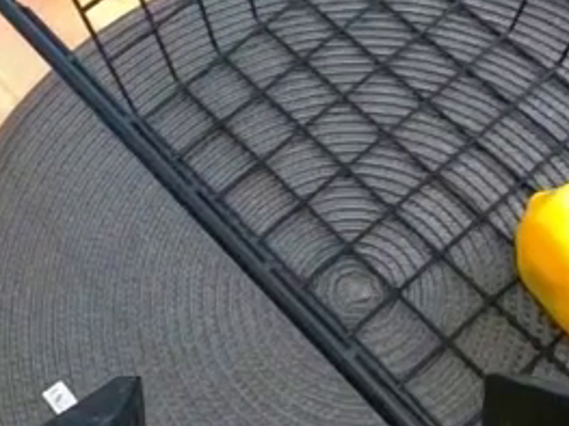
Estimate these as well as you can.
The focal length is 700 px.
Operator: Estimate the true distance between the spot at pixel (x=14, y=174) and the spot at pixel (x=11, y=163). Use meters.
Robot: 0.007
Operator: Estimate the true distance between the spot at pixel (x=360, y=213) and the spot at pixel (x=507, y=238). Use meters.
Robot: 0.063
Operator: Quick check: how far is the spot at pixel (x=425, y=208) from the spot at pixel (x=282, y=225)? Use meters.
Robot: 0.063
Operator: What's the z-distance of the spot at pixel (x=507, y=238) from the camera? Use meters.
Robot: 0.301
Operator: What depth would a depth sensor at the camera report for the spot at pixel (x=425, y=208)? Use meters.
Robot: 0.310
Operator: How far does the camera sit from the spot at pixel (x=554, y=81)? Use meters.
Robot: 0.335
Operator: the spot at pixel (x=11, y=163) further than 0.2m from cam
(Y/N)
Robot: Y
